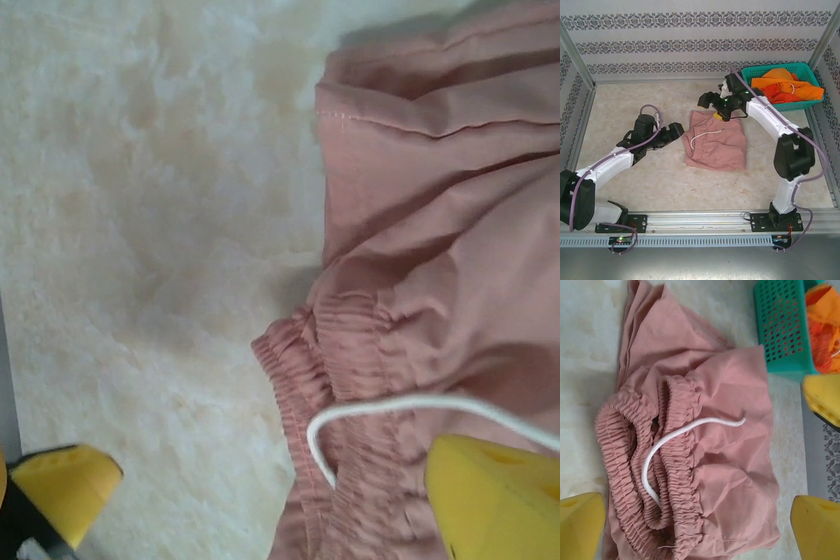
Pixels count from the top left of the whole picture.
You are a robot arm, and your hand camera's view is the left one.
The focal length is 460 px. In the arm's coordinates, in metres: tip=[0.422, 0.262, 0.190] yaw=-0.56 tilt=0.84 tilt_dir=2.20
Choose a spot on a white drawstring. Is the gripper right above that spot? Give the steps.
White drawstring: at (399, 404)
Going straight down, the gripper lands at: (441, 337)
Gap right in the picture ≈ -0.014 m
Gap up in the picture ≈ -0.032 m
Picture right, in the arm's axes = (cos(yaw), sin(yaw)) = (cos(-0.56), sin(-0.56)) = (0.847, -0.531)
Picture up, in the arm's axes = (-sin(yaw), cos(yaw)) = (0.531, 0.847)
Move = gap right * picture right + gap up * picture up = -0.014 * (0.847, -0.531) + (-0.032) * (0.531, 0.847) = (-0.029, -0.020) m
Target = tip + move = (0.422, 0.262) + (-0.029, -0.020) = (0.393, 0.242) m
Length of the move = sqrt((-0.029)^2 + (-0.020)^2) = 0.035 m
Lined up (within 0.02 m)? 0.035 >= 0.02, so no
